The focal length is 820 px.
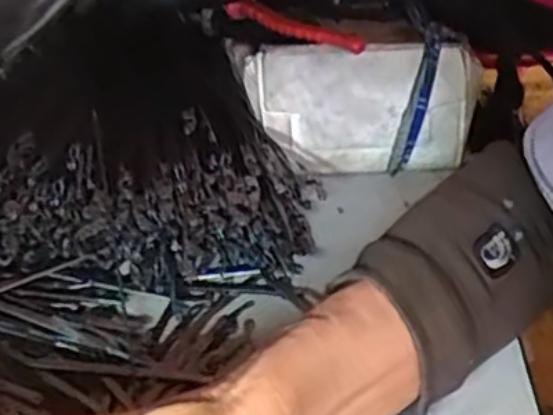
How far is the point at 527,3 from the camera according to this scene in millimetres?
894

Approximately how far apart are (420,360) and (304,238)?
0.460ft

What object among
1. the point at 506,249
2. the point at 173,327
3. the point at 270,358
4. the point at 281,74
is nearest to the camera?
the point at 270,358

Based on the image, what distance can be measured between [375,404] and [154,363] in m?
0.118

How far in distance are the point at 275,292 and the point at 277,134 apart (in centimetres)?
9.8

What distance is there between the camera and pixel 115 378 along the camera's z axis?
0.366 meters

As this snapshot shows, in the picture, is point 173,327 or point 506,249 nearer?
point 506,249

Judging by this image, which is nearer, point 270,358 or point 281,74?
point 270,358

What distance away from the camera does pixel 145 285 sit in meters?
0.407

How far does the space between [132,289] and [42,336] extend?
1.84 inches

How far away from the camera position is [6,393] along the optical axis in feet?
1.151

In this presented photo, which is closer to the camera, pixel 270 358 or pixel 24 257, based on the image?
pixel 270 358

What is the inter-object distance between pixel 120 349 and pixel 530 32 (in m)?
0.710

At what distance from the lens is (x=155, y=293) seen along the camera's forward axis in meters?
0.406

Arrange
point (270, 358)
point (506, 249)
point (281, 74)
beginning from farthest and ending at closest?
point (281, 74) → point (506, 249) → point (270, 358)

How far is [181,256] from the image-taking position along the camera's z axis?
404mm

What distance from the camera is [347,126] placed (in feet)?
1.519

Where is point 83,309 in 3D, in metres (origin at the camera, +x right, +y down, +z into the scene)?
(-0.087, 0.046, 0.395)

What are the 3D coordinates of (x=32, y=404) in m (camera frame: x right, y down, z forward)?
(-0.096, 0.078, 0.349)

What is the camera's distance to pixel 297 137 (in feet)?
1.528

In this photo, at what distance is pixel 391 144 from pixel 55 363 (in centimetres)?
21.2

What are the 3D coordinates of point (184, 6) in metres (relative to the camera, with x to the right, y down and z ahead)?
(-0.057, -0.127, 0.532)

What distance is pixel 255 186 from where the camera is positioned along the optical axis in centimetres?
41.4
